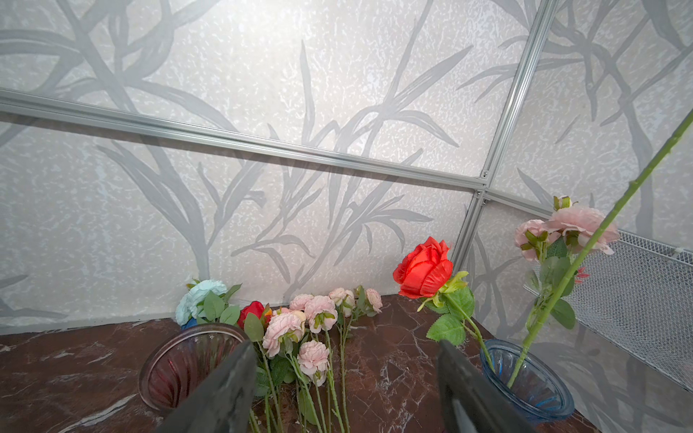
- If you counted objects on each side of the photo's vertical midline, which side's count, right or left, would leave out the dark vase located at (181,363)?
- right
- Picture this frame reflected across its horizontal center line. On which side of the pink flower located at (321,305), right or left, does the dark vase land?
- left
- Applying a synthetic depth-of-field filter focused right near the lens, which would lose more detail, the pink flower located at (321,305) or the dark vase?
- the pink flower
